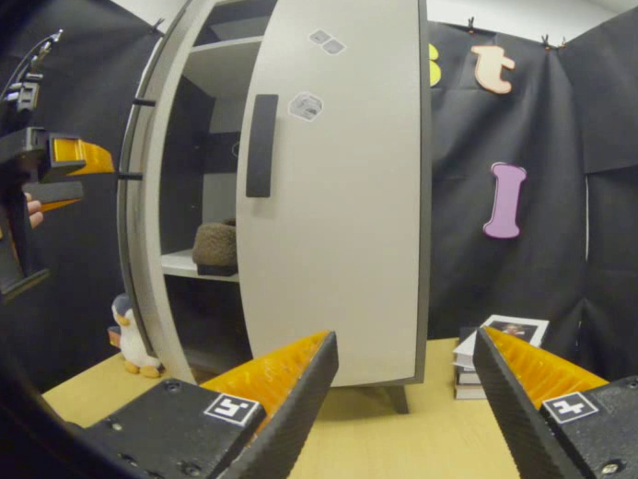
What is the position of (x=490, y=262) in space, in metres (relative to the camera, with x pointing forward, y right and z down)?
(0.854, 0.561, 0.099)

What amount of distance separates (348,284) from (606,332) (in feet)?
3.299

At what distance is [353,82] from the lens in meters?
0.362

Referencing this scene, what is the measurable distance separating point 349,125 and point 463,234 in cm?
67.3

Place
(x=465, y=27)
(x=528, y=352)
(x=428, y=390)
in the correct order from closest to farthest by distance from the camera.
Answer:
(x=528, y=352) < (x=428, y=390) < (x=465, y=27)

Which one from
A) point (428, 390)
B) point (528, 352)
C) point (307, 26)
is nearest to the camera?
point (528, 352)

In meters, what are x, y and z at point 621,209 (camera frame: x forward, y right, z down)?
(0.550, 0.935, -0.088)

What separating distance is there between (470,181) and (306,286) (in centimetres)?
72.7

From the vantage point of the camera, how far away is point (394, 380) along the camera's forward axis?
1.371 ft

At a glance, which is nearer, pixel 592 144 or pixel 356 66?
pixel 356 66

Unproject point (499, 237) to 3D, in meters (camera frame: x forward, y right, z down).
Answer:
(0.836, 0.588, -0.001)

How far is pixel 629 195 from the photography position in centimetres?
51.0

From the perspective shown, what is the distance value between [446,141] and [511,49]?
568 millimetres

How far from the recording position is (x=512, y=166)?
2.595ft

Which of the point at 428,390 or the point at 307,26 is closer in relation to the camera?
the point at 307,26

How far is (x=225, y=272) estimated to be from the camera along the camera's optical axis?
437 millimetres

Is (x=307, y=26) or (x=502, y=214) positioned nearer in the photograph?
(x=307, y=26)

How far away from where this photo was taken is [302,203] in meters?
0.386

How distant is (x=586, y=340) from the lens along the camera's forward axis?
70.5cm

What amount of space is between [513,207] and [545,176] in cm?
18.8

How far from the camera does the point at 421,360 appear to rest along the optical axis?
0.413 meters

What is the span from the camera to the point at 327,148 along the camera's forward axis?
377 millimetres

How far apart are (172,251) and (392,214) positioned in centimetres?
48.8
